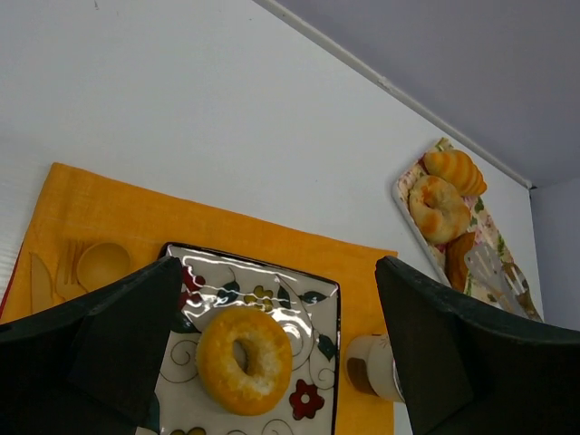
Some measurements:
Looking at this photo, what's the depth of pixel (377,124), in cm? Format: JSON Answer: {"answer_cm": 56.1}
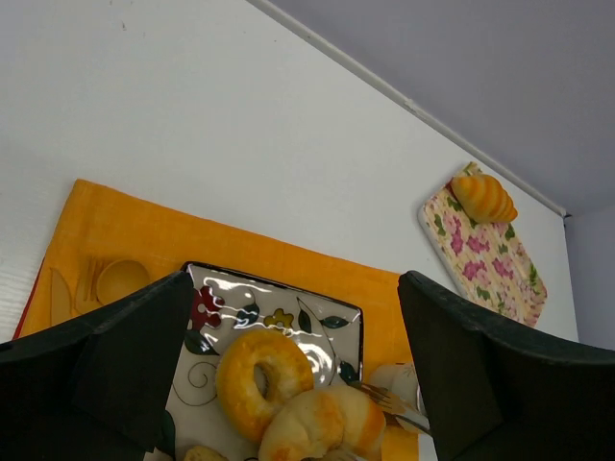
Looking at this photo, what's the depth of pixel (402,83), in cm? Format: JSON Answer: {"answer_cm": 60.8}
